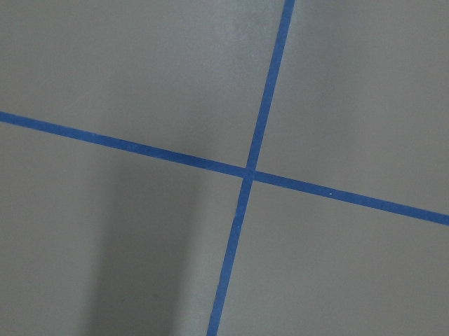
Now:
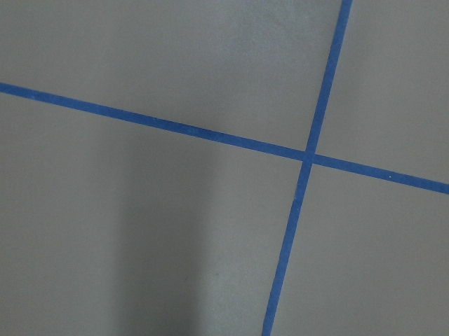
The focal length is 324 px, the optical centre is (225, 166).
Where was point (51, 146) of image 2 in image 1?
out of view
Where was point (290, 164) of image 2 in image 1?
[231, 181]
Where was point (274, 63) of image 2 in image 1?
[214, 82]
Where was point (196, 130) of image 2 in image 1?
[136, 147]
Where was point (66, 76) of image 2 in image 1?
[5, 93]
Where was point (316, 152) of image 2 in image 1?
[256, 169]
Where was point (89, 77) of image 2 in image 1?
[29, 94]
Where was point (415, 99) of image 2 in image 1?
[351, 118]
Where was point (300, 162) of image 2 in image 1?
[241, 179]
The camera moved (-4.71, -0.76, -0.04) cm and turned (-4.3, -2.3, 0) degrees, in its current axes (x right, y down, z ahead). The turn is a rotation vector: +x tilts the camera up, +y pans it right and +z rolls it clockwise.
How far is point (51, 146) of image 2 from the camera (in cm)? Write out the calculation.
Same point in image 1: out of view, so can't triangulate
Depth ≈ 33.2 cm
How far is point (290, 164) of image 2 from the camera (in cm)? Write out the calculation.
Same point in image 1: (231, 181)
Lens distortion: small
Corrected for the turn = (231, 181) rotated by (4.3, 2.3, 0) degrees = (244, 157)
Parallax in x = 244 - 290 = -46 px
Pixels from centre = 244 - 225 = 19 px
Depth = (focal length × move right - pixels from centre × move ahead) / parallax = (324 × (-4.71) - 19 × (-0.04)) / (-46) = (-1526.04 - (-0.76)) / (-46) = -1525.28 / (-46) = 33.2 cm
